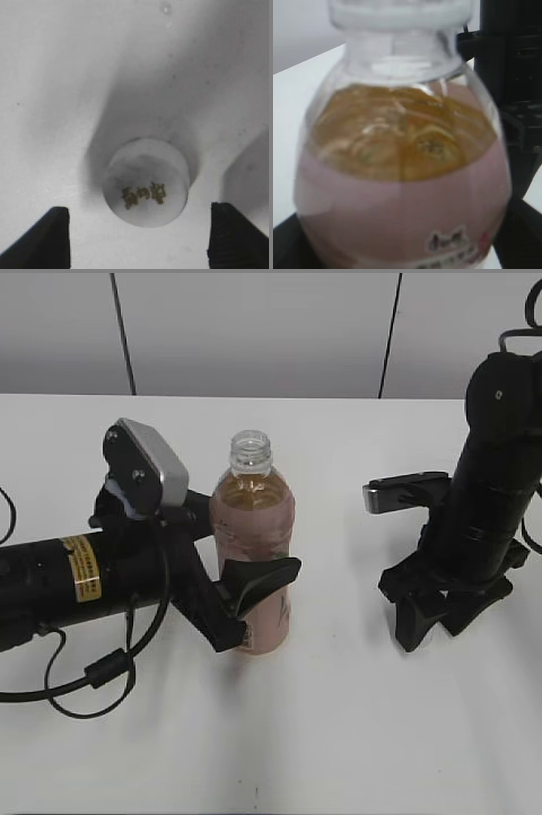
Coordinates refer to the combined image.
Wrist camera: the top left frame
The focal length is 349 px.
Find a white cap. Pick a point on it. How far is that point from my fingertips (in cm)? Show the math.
Where the fingertips would meet: at (140, 231), depth ≈ 12.1 cm
White cap: at (146, 182), depth ≈ 10.6 cm
Ahead = object depth - fingertip depth = 10.6 - 12.1 = -1.5 cm
Right of the fingertips ≈ 0.2 cm
Down from the fingertips ≈ -1.8 cm
Distance = √(ahead² + right² + down²) = √((-1.5)² + 0.2² + (-1.8)²) = 2.4 cm
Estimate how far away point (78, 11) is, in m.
0.097
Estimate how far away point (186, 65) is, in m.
0.098
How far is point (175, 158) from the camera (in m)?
0.105
